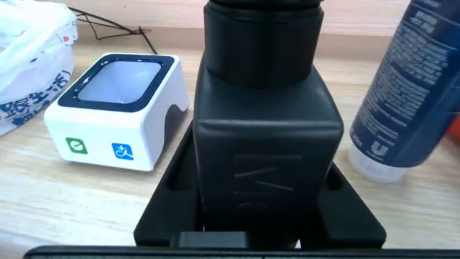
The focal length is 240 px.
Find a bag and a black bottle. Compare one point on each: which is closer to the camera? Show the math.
Bag: pixel (39, 35), depth ≈ 27.9 cm
Black bottle: pixel (269, 124), depth ≈ 5.6 cm
Depths: 5.6 < 27.9
Closer to the camera: black bottle
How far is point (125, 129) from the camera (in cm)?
18.6
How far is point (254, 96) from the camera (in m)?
0.063
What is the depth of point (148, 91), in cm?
21.2
